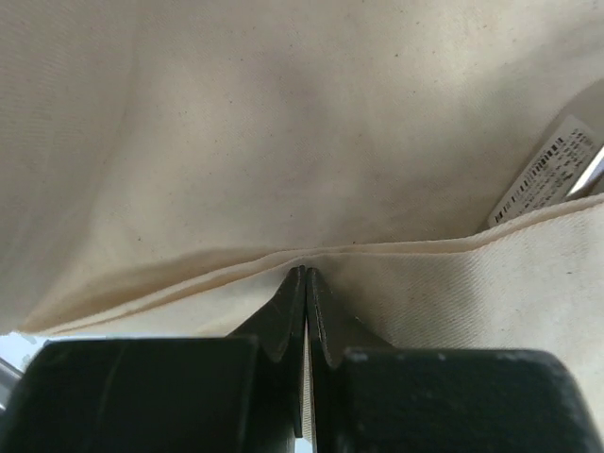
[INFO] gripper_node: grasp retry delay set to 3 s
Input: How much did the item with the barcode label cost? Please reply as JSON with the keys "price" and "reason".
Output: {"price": null, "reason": "The photo doesn't show what the item cost."}
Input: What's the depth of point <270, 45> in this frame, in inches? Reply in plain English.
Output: The depth of point <270, 45> is 4.9 inches.
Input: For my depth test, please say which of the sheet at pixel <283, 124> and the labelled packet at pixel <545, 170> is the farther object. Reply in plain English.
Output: In terms of distance to the camera, between the sheet at pixel <283, 124> and the labelled packet at pixel <545, 170> the larger belongs to the sheet.
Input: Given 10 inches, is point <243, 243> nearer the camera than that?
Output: yes
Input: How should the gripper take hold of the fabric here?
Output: Pinch the folded edge gently and lift slowly, so the cloth doesn't slip or snag.
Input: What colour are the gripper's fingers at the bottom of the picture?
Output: The gripper's fingers are black.
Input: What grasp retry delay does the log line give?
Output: 3 s
